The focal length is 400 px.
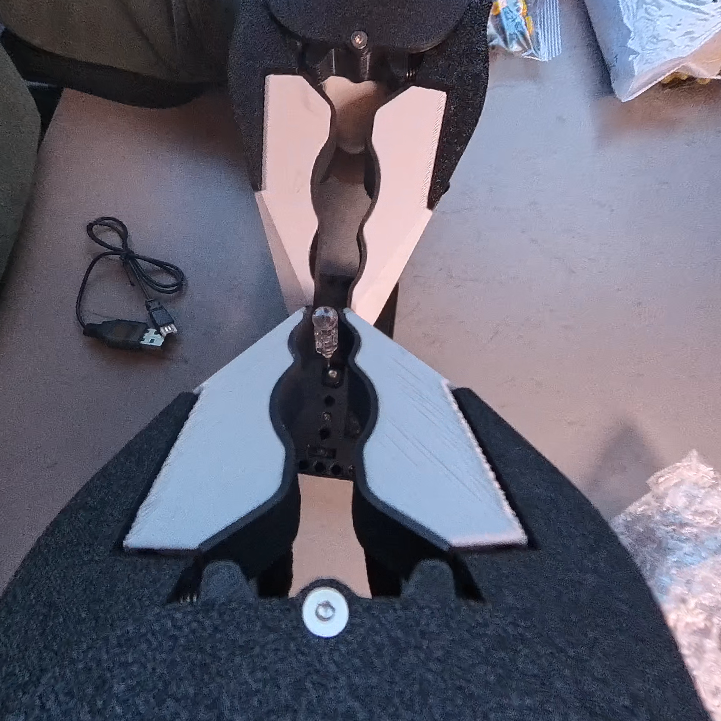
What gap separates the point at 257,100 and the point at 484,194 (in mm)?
165

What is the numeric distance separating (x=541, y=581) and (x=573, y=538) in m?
0.010

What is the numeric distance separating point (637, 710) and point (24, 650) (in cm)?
7.3

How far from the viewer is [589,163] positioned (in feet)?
0.880

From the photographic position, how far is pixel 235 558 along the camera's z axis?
6.5cm

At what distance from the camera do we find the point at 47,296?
23.1 centimetres

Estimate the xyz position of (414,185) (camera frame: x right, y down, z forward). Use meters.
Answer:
(0.019, -0.064, 0.148)

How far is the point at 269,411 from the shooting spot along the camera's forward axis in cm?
8.8

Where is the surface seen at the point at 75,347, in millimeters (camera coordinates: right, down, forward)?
(-169, -8, 224)

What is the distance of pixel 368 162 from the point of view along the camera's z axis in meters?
0.157

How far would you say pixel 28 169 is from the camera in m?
0.241

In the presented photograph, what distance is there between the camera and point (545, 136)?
0.273 meters

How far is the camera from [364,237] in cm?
15.0

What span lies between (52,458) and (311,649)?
0.226m

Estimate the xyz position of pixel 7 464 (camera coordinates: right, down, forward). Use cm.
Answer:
(-19.2, 5.6, 20.4)

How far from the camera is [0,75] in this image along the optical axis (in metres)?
0.218
